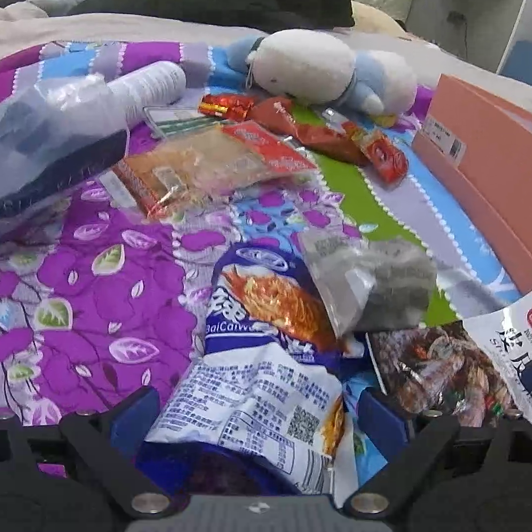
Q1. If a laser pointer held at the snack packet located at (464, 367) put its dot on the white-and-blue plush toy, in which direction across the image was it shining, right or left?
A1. Left.

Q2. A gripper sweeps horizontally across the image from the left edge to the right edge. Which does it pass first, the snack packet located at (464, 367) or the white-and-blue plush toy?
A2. The white-and-blue plush toy.

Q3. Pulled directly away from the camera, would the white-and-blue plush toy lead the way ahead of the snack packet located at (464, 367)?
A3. Yes.

